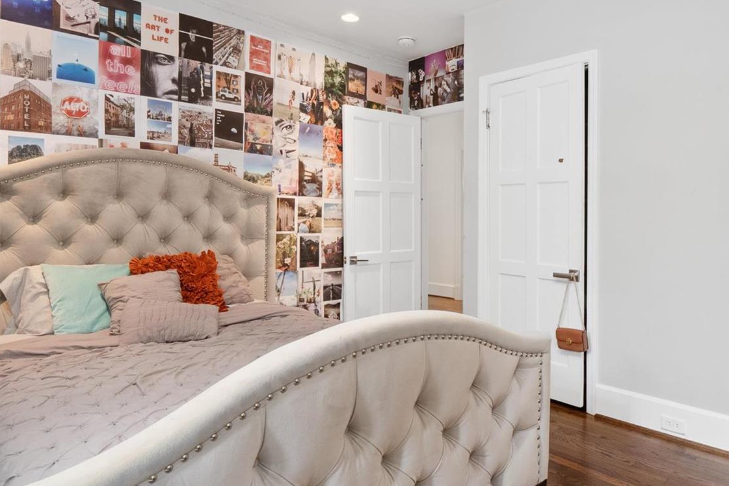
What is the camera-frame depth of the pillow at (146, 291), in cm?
229.3
